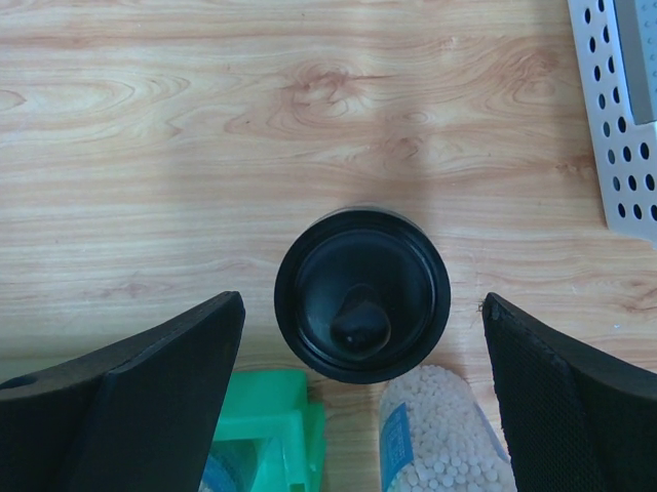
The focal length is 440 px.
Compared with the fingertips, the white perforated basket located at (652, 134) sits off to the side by 11.8 cm right.
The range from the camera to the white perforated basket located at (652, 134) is 17.8 cm.
